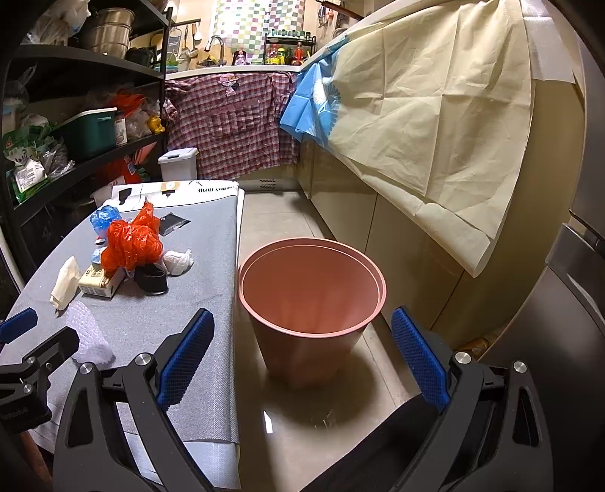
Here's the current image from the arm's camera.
> What distance is the spot at pixel (404, 128) from the camera at? No need to be exact. Don't use digits.
three hundred nineteen millimetres
> Judging by depth only, is the pink bin located at (310, 288) nearer to the viewer than the spot at pixel (166, 342)? True or false?
false
> What's the range from the camera to the spot at pixel (232, 110)? No need to be exact. Don't use digits.
one thousand one hundred thirty-two millimetres
> distance camera the spot at pixel (242, 300)
No need to be exact. Don't use digits.
three hundred sixteen millimetres
> Estimate how far from the lens the spot at pixel (389, 99) is. No need to be exact. Don't use digits.
three hundred sixty-five millimetres
> What's the depth to the spot at pixel (343, 115)? No need to be exact. Don't use digits.
five hundred thirty-eight millimetres
> From this vantage point, how far off is the spot at pixel (317, 179)? No need to be exact. Don't use digits.
one thousand fourteen millimetres
> So how far is the pink bin located at (310, 288) from the spot at pixel (404, 128)? No need to be exact. Don't use digits.
three hundred eighty-five millimetres
